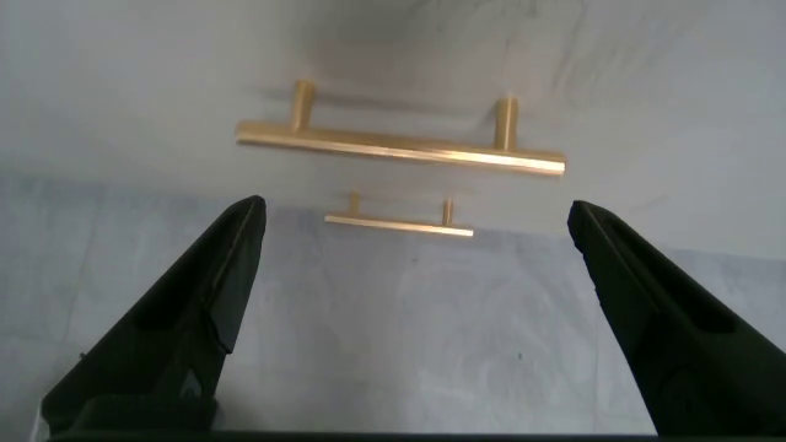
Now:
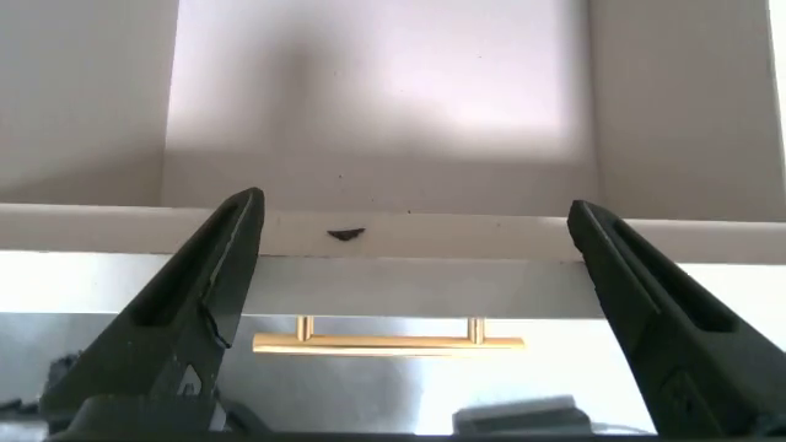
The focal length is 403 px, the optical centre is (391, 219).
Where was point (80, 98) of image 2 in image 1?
out of view
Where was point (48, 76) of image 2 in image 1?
out of view
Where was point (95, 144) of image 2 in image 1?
out of view
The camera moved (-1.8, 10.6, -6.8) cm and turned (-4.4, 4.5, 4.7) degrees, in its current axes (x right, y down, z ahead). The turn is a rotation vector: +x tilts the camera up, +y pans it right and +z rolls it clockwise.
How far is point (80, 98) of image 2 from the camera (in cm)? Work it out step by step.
Same point in image 1: out of view, so can't triangulate
Estimated depth ≈ 21.8 cm
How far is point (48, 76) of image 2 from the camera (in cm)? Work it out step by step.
Same point in image 1: out of view, so can't triangulate
Estimated depth ≈ 19.8 cm
